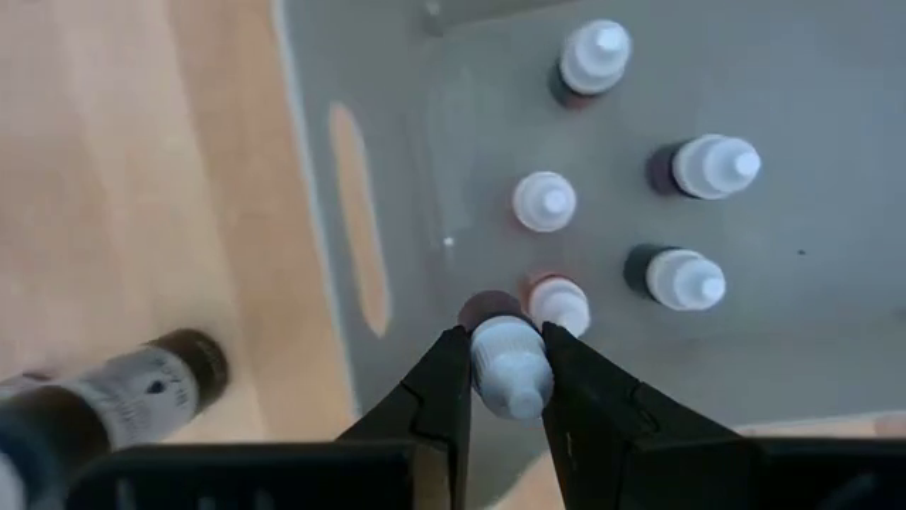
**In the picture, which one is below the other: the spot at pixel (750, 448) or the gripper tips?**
The spot at pixel (750, 448).

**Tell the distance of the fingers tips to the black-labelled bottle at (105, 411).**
Roughly 11.5 cm.

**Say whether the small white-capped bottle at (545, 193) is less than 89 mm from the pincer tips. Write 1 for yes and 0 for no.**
1

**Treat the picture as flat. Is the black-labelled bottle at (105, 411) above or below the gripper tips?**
Below.

